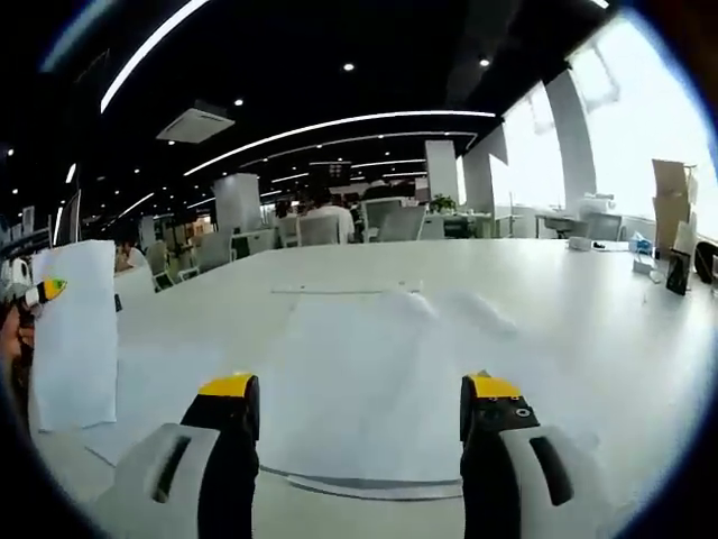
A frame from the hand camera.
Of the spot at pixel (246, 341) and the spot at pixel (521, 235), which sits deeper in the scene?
the spot at pixel (521, 235)

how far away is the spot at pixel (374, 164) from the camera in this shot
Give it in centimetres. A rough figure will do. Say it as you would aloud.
five hundred seventy-eight centimetres

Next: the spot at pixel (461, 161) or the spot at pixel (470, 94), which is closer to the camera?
the spot at pixel (470, 94)

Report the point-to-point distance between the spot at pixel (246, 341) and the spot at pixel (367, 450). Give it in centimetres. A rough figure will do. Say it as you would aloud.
twenty-two centimetres

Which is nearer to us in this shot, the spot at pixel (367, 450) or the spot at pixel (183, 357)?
the spot at pixel (367, 450)

